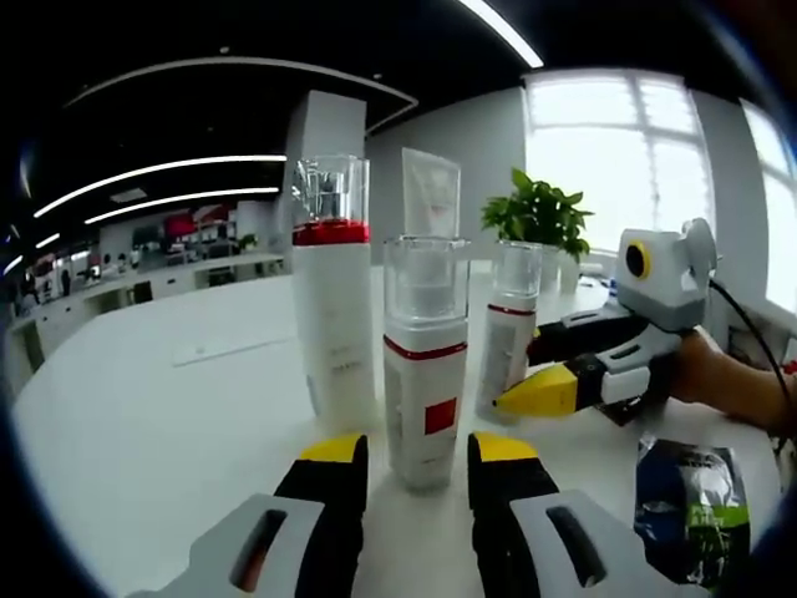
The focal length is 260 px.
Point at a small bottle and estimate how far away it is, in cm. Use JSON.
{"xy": [427, 268], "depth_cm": 8.7}
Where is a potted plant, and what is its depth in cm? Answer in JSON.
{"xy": [538, 214], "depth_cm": 69.8}
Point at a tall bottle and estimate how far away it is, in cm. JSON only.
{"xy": [330, 258], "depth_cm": 12.5}
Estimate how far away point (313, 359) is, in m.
0.142
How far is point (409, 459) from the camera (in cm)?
10.7
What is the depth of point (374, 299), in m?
0.509
